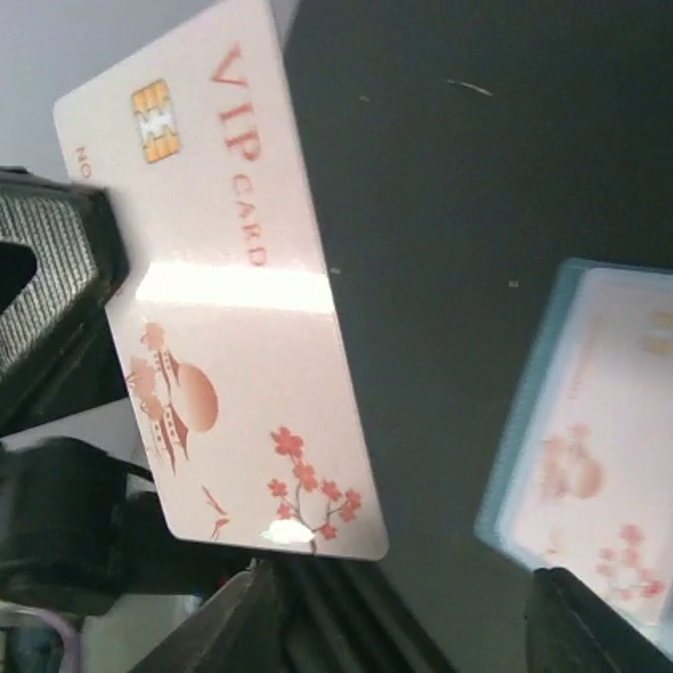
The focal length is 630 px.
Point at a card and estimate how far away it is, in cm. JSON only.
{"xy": [222, 318], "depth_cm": 10.2}
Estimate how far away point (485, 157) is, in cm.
27.4
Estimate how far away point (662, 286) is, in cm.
17.3
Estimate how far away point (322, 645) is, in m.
0.31
